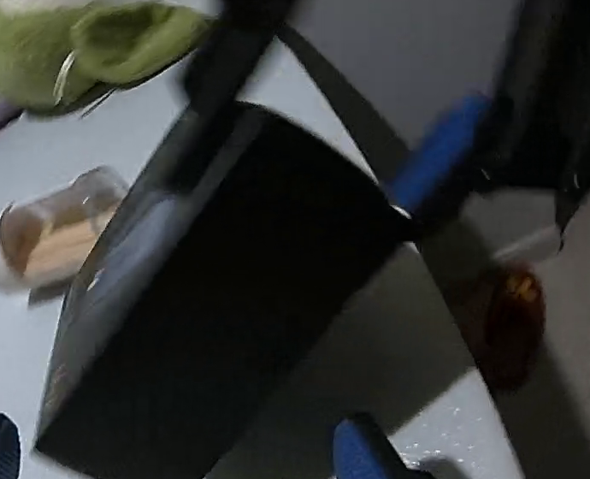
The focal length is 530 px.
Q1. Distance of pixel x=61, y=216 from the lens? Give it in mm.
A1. 252

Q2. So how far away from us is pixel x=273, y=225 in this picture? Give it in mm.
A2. 110

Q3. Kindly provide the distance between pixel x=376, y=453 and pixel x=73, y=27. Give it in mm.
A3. 407

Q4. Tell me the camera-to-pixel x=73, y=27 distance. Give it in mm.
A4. 381

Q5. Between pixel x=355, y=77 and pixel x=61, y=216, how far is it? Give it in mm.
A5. 532

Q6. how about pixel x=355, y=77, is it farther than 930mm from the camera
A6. no

